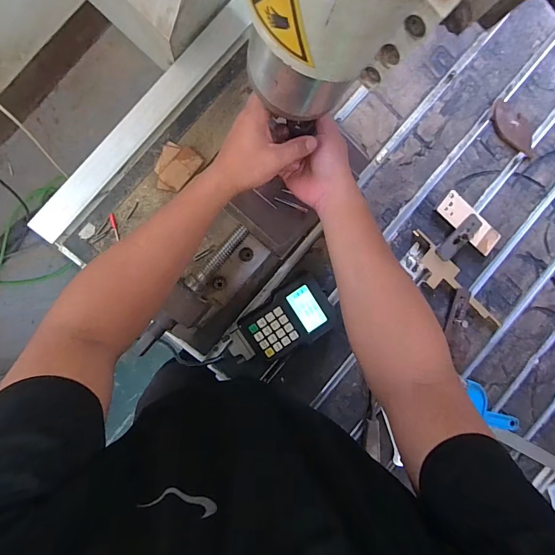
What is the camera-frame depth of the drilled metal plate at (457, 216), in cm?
64.0
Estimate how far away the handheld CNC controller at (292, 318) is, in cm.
59.5
